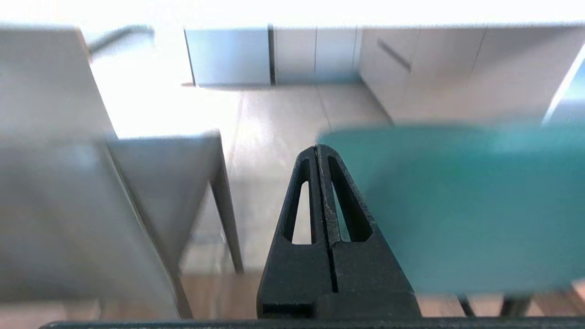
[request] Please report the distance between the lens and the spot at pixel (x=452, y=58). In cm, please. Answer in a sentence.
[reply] The z-distance from the camera to the spot at pixel (x=452, y=58) is 117.9cm.
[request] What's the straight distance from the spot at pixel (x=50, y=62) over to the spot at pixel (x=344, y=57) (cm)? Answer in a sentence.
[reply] The spot at pixel (x=50, y=62) and the spot at pixel (x=344, y=57) are 201.2cm apart.
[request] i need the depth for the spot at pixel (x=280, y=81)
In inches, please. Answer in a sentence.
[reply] From the lens, the spot at pixel (x=280, y=81) is about 97.0in away.
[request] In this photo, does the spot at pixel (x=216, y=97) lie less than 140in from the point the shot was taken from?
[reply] yes
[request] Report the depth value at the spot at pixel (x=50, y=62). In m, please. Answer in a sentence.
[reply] Looking through the camera, the spot at pixel (x=50, y=62) is about 1.003m away.
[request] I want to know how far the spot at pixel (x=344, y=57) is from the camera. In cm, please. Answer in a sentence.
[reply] The camera sees the spot at pixel (x=344, y=57) at a depth of 247.8cm.
